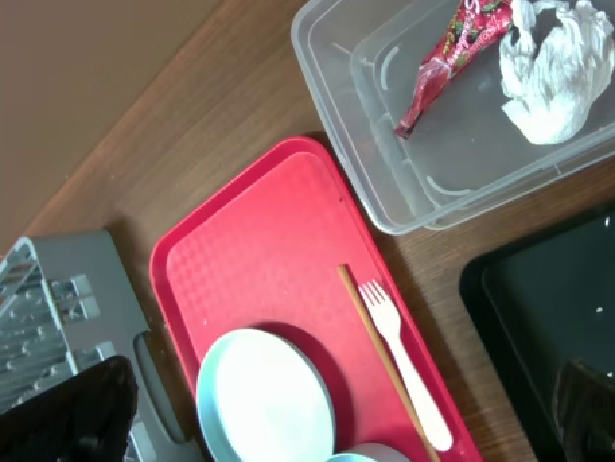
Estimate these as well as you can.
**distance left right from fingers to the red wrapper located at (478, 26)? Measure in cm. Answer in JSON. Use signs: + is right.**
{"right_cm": 10.4}

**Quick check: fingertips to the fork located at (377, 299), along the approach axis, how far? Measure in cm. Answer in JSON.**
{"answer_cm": 26.7}

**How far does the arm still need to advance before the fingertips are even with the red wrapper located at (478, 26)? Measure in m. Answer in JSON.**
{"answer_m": 0.306}

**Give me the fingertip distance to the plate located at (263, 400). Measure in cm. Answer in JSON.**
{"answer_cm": 43.2}

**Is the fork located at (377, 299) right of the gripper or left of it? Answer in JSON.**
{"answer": "right"}

